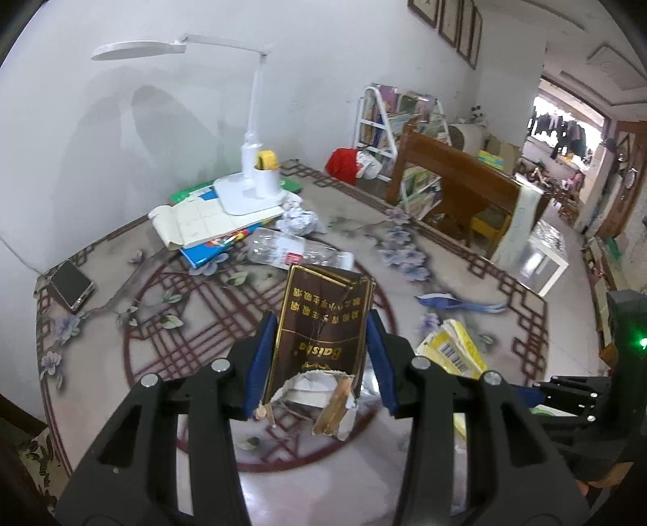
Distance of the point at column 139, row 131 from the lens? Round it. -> That's 41 centimeters.
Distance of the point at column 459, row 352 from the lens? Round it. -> That's 15 centimeters.
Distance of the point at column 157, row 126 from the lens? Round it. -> That's 44 centimeters.
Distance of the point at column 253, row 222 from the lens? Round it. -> That's 48 centimeters.
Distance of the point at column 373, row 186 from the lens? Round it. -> That's 107 centimeters.
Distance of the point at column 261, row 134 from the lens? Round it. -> That's 69 centimeters.
